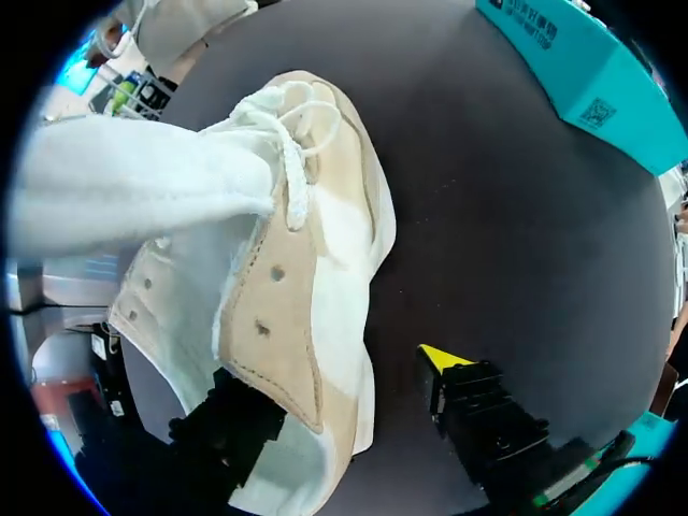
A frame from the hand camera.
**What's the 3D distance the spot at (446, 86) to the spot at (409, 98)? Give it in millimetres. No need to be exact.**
45 millimeters

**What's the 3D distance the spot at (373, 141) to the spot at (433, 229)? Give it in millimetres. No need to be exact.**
84 millimeters

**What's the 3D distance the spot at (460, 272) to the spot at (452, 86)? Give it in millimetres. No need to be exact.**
177 millimeters

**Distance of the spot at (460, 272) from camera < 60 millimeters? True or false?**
False

